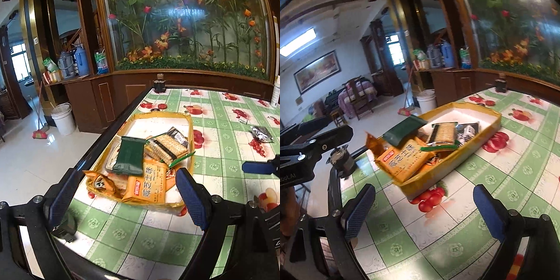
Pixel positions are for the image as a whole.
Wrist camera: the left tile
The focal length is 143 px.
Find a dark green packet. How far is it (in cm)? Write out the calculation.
Pixel: (131, 156)
Opposite edges: (117, 153), (143, 159)
Span in the image = √((143 - 117)² + (159 - 153)²) = 27 px
Real span ≈ 4.7 cm
Distance = focal length · real span / span in the image = 143 · 4.7 / 27 = 24.9 cm
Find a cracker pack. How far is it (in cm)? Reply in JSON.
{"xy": [167, 147], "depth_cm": 27.5}
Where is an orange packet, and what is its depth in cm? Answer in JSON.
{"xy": [152, 184], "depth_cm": 23.1}
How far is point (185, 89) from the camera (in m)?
0.698
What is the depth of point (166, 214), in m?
0.211
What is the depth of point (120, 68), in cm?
144.9
